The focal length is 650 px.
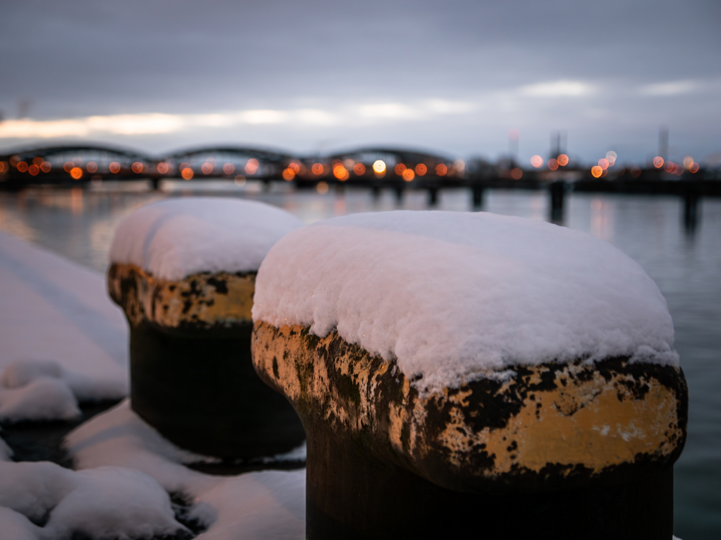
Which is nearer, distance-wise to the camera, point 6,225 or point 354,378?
point 354,378

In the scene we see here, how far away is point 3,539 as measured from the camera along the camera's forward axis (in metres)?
2.64

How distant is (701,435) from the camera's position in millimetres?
5631

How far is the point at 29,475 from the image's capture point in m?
3.13

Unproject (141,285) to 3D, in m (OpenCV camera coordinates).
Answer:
(-1.43, 0.10, 4.25)

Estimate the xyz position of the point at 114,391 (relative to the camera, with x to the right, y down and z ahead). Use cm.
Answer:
(-204, 101, 540)

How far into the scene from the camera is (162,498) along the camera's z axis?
3.34 m

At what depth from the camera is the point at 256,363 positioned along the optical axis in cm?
291

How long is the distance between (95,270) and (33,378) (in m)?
14.1

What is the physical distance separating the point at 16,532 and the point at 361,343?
181cm

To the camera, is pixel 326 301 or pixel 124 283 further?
pixel 124 283

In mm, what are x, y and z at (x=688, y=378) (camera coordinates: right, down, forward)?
(3615, 1196, 7151)

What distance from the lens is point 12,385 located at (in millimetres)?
5106

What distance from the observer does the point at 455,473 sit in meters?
1.69

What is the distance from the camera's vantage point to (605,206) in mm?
60020

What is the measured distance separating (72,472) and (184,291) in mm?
1119

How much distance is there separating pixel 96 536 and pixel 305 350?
146cm

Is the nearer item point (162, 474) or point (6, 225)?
point (162, 474)

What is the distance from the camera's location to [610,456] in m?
1.74

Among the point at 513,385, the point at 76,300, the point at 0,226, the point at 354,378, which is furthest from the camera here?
the point at 0,226

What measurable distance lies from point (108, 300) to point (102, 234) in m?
24.6

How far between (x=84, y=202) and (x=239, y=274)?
3288 inches

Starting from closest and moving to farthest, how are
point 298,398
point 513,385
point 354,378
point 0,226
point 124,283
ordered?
point 513,385
point 354,378
point 298,398
point 124,283
point 0,226
